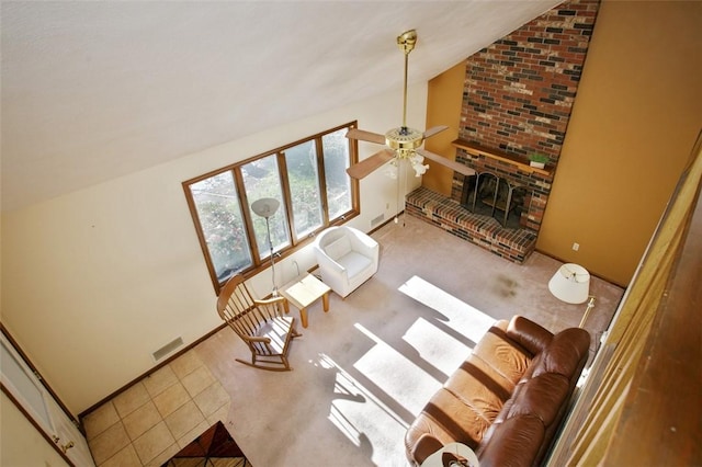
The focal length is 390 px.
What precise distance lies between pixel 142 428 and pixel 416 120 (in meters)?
5.54

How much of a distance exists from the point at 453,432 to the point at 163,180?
11.6 ft

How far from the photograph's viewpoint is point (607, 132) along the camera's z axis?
184 inches

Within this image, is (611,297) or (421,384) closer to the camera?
(421,384)

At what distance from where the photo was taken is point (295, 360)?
4.56 meters

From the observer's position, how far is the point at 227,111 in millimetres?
3062

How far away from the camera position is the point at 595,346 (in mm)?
4547

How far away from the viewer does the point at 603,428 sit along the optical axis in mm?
588

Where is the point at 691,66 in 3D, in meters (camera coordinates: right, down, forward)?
(3.40, -1.67, 3.88)

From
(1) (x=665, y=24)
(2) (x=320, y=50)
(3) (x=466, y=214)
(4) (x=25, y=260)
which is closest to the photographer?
(2) (x=320, y=50)

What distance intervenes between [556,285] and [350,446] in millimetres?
2450

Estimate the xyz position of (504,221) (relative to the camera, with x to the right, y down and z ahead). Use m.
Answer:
(2.36, -0.18, 6.00)

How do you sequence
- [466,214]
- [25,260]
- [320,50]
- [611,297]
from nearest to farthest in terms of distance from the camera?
[320,50] → [25,260] → [611,297] → [466,214]

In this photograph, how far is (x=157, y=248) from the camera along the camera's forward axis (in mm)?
4023

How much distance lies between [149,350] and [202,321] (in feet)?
2.09

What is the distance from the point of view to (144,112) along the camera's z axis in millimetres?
2365

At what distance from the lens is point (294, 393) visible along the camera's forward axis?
422 centimetres

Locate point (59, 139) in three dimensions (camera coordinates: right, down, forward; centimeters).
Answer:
(-165, -53, 220)

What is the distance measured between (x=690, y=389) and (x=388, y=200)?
6333 mm

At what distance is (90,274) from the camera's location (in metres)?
3.64

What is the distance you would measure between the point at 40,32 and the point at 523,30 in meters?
5.04

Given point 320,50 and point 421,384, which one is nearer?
point 320,50
